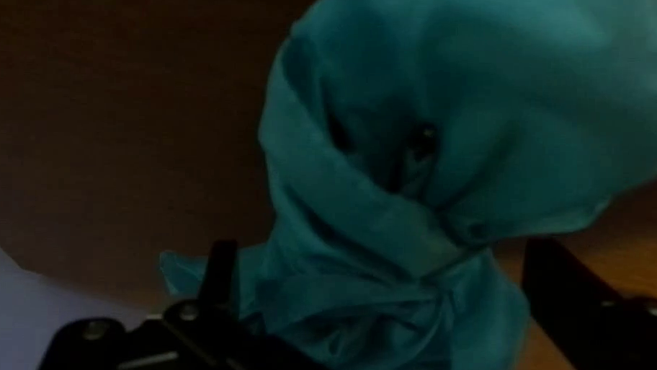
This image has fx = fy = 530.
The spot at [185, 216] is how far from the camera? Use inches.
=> around 9.1 in
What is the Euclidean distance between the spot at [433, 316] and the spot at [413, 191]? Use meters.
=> around 0.038 m
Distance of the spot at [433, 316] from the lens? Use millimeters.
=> around 143 mm
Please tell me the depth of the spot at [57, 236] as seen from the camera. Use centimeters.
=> around 29.3 cm
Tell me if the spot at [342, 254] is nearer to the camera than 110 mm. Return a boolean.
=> false
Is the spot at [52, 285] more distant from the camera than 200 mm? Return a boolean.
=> true
